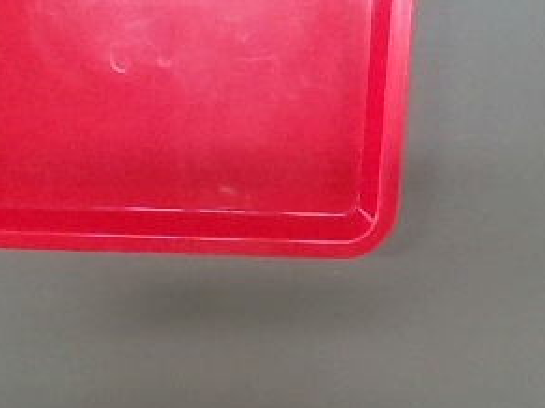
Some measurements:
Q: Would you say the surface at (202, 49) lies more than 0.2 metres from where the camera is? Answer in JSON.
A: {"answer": true}
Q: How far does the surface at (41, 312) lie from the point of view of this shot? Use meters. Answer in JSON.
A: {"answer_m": 0.558}
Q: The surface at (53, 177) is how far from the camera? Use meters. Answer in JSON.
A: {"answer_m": 0.532}
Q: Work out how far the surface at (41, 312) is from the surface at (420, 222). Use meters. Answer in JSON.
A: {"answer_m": 0.300}
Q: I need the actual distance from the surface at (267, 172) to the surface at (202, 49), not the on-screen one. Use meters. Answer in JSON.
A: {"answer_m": 0.099}
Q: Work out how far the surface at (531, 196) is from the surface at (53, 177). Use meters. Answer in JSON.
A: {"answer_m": 0.356}
